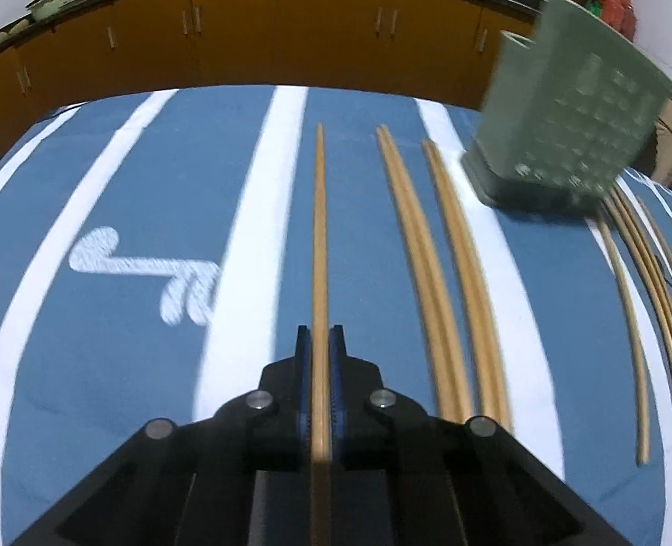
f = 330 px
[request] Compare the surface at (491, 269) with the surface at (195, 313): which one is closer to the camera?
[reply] surface at (195, 313)
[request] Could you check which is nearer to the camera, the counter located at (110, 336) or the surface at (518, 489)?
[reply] surface at (518, 489)
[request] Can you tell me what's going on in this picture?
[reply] A black gripper is positioned around a thin wooden stick on a cloth-covered table, with more sticks and a container nearby and cabinets in the background.
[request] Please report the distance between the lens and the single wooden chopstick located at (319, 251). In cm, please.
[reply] 15.8
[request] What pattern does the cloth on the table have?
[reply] White stripes on blue
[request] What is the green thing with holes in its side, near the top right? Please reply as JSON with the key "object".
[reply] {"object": "green perforated plastic basket"}
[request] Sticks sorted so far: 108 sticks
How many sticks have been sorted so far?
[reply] 108 sticks
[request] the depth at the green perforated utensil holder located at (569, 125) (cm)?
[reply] 14.2
